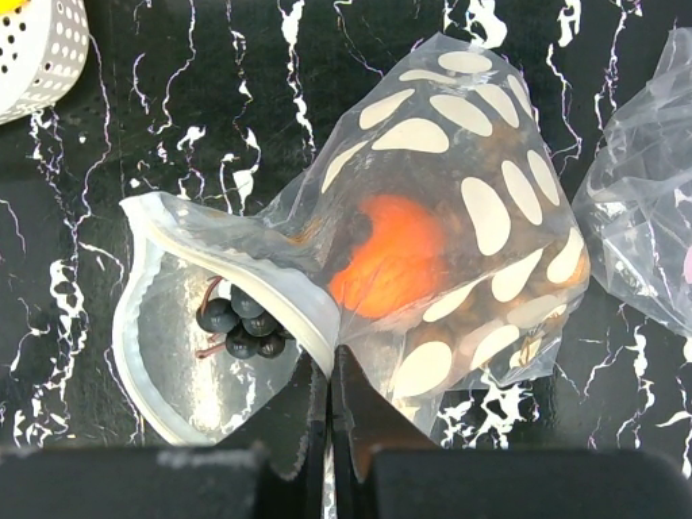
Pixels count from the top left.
Operator: How far away from the viewer does the surface at (656, 342) sit?
1. 7.0 centimeters 2. 20.8 centimeters 3. 36.0 centimeters 4. 12.0 centimeters
Robot: 3
Operator: Compute the norm of the vector from the surface at (592, 208) to the surface at (153, 16).
1. 57.3 centimeters 2. 31.3 centimeters
Robot: 2
Operator: I'd like the distance from the camera to the surface at (661, 446).
1. 10.4 centimeters 2. 36.7 centimeters 3. 19.5 centimeters
Robot: 2
Operator: quick q: the surface at (153, 16) under 15 centimeters from the cam?
1. No 2. Yes
Robot: 1
Operator: The surface at (626, 362) closer than 73 centimeters to the lens?
1. Yes 2. No
Robot: 1
Operator: From this vantage point, how far off is the surface at (245, 408)?
1. 16.4 centimeters 2. 10.7 centimeters 3. 38.4 centimeters 4. 25.1 centimeters
Robot: 3
